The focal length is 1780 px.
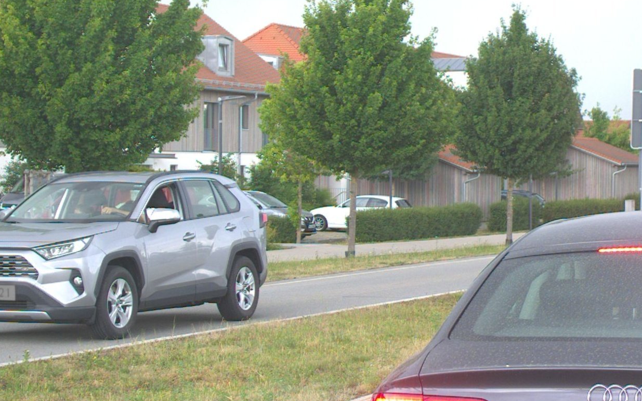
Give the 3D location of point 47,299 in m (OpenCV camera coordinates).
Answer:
(-2.55, 0.92, 16.61)

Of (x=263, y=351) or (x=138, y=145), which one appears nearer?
(x=263, y=351)

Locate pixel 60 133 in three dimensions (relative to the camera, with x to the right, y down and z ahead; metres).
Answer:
(-4.45, -1.14, 30.35)

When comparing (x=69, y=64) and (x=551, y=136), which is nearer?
(x=69, y=64)

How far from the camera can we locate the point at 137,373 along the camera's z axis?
43.0 feet

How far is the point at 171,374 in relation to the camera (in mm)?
13228

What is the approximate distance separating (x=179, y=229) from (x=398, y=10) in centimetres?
2463

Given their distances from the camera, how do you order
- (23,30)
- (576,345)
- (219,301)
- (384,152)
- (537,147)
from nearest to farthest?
(576,345) < (219,301) < (23,30) < (384,152) < (537,147)

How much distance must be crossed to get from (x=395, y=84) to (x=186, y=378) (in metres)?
28.8

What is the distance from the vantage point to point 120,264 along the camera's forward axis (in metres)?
16.9

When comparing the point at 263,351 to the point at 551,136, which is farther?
the point at 551,136

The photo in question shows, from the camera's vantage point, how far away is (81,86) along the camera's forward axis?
29.6 meters

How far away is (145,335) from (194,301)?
1018 millimetres

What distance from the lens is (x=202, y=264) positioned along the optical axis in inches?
725

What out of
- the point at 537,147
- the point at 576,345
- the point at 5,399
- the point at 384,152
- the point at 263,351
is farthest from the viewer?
the point at 537,147

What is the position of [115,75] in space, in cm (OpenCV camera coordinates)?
(-342, -208, 2969)

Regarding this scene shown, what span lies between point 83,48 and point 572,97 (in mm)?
25128

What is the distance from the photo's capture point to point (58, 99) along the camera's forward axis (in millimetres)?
30296

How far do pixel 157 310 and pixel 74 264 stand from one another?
135cm

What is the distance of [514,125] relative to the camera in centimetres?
5193

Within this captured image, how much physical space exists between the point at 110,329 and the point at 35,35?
13831 millimetres

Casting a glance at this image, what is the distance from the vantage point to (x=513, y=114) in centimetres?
5198

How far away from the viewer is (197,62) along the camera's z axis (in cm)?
3132
